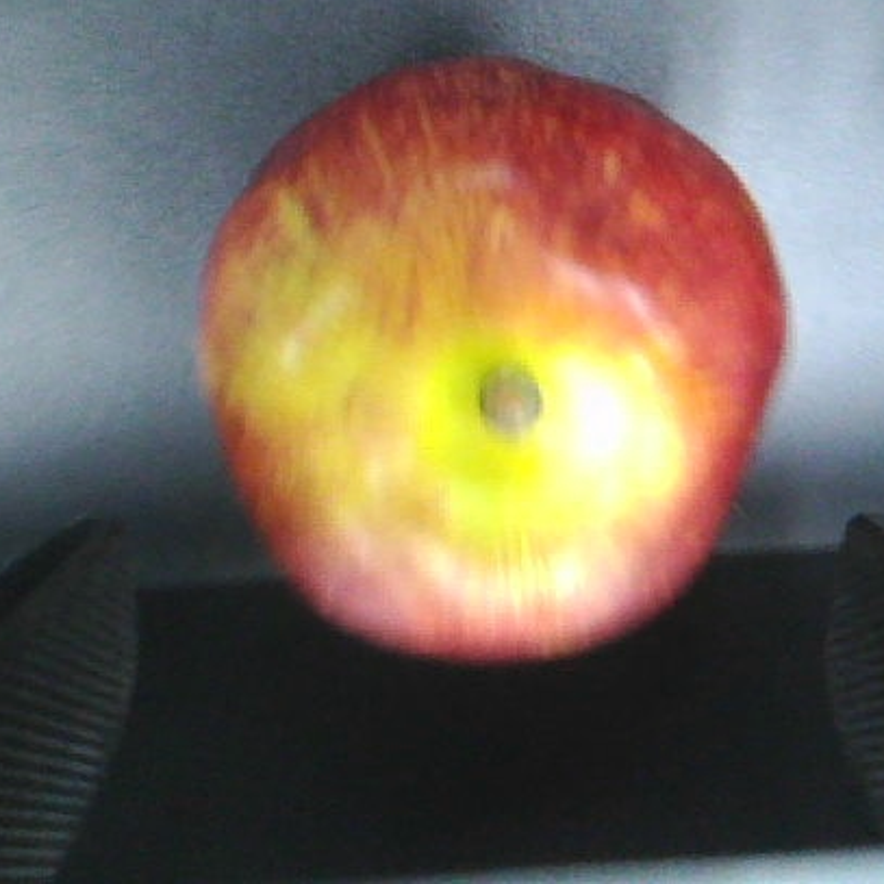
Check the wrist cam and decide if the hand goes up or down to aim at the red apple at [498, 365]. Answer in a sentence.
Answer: To face the red apple at [498, 365] head-on, the arm should shift in its camera frame up.
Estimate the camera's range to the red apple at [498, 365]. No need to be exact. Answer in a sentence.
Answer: The z-distance from the camera to the red apple at [498, 365] is 11 centimeters.
